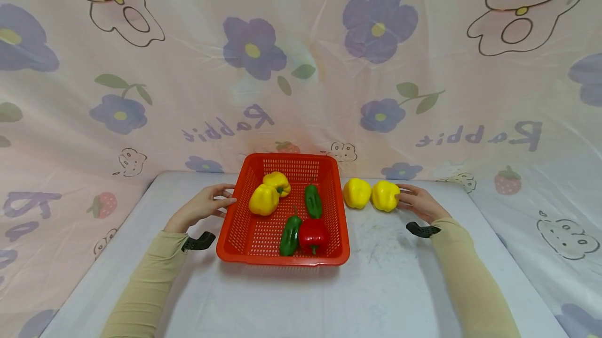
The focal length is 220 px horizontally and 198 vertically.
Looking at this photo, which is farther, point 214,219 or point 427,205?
point 214,219

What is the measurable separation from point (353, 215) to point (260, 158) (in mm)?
322

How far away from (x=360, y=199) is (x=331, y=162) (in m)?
0.14

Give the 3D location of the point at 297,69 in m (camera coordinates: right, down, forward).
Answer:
(-0.004, -0.212, 0.424)

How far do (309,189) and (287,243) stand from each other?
184 millimetres

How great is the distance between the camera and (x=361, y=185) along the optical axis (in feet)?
2.05

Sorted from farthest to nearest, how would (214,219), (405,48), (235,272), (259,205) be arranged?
(214,219)
(259,205)
(235,272)
(405,48)

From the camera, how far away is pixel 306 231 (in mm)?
502

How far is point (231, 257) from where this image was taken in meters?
0.42

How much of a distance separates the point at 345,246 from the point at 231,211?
26.2 centimetres

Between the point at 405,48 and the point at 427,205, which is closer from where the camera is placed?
the point at 405,48

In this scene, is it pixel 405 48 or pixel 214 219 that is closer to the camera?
pixel 405 48

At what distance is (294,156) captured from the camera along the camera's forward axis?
635 mm

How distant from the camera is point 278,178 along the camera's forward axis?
24.64 inches

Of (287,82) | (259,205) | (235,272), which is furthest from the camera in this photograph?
(259,205)

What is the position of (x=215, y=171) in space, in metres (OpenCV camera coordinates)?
(-0.282, 0.013, 0.738)

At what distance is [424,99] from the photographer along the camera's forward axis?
46.1 cm

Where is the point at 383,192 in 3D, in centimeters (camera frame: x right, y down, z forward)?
(23.4, 7.4, 60.9)

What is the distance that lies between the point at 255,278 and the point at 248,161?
327 mm

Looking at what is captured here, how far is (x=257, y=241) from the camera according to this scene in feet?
1.81

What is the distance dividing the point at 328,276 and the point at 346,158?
35.2 centimetres

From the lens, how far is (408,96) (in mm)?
456

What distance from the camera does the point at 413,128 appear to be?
53.0 centimetres
